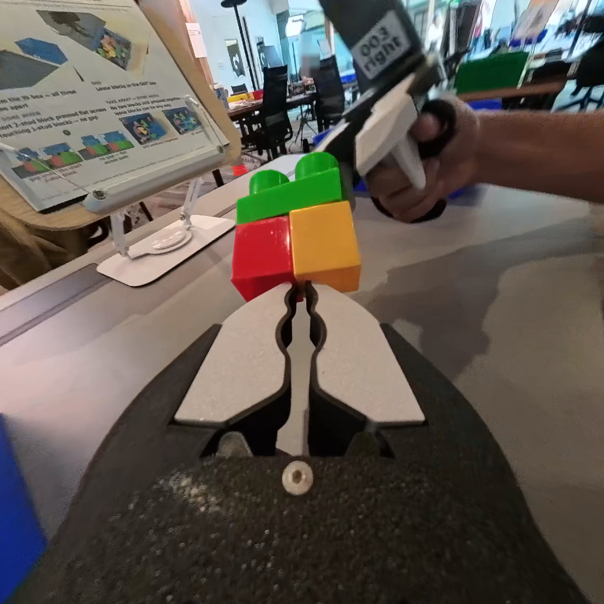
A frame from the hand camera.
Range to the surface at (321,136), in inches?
It's about 19.8 in away.

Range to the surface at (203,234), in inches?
It's about 19.0 in away.

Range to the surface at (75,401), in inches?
It's about 9.7 in away.

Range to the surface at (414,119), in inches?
It's about 6.1 in away.

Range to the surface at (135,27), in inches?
It's about 14.1 in away.

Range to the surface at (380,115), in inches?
It's about 6.0 in away.

